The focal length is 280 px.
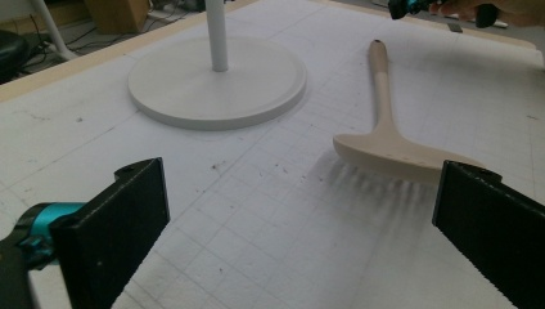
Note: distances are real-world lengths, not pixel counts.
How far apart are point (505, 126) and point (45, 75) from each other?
0.532m

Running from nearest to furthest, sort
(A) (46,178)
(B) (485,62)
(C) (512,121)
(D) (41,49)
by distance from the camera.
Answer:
(A) (46,178) < (C) (512,121) < (B) (485,62) < (D) (41,49)

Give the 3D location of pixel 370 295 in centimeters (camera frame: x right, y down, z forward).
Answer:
(5.7, 8.1, 15.9)

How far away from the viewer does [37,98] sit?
0.298 m

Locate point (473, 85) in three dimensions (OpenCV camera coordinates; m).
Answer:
(0.263, -0.088, 0.359)

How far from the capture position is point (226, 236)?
0.601ft

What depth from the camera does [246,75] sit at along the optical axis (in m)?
0.330

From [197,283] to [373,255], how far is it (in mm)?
110

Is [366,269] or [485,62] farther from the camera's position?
[485,62]

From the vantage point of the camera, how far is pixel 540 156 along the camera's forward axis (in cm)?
25.8

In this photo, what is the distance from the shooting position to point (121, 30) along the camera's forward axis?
196.7cm

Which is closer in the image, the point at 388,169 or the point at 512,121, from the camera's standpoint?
the point at 388,169

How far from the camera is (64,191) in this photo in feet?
0.673

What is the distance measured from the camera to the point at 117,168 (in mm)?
226

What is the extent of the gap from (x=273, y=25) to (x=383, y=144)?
34.0 centimetres

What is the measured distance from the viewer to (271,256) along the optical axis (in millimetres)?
174

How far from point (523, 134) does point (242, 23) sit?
1.416 feet
